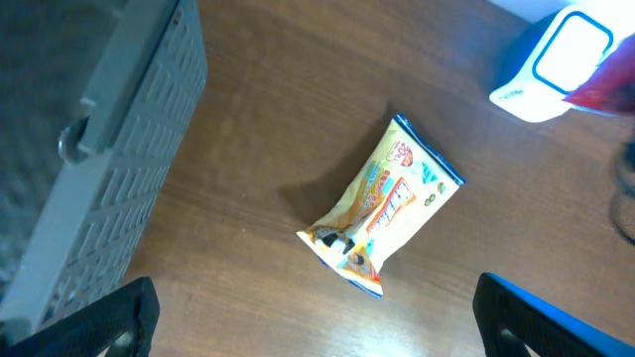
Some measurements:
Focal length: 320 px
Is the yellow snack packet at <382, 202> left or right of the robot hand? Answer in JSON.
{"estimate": "right"}
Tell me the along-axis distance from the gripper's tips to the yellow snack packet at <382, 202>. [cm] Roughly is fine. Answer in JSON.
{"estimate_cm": 28}
